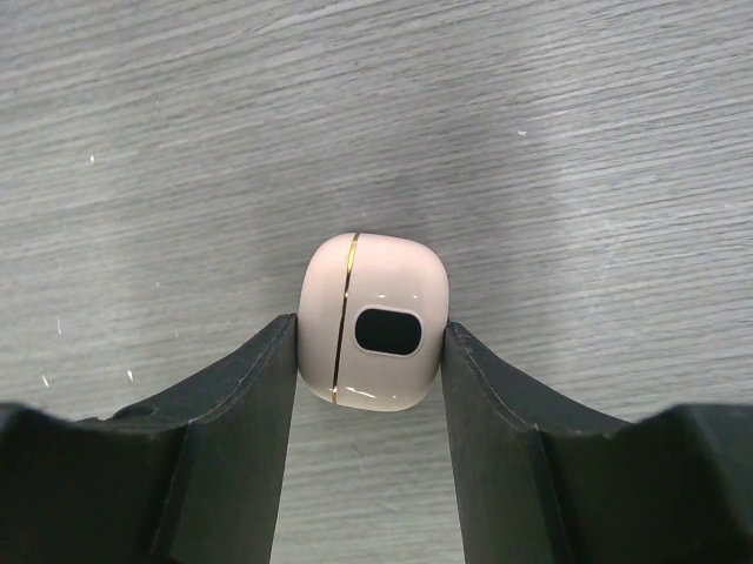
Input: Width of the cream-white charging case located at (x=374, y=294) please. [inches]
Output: The cream-white charging case located at (x=374, y=294): about 1.7 inches.
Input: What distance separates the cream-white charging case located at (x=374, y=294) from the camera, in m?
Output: About 0.132 meters.
